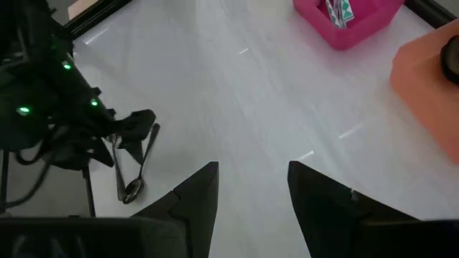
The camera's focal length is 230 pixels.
Prompt: How should the TCP move, along its own three axes, to reach the pink bin located at [375, 11] in metres?
Response: 0.214 to the right, then 0.103 up, then 0.304 forward

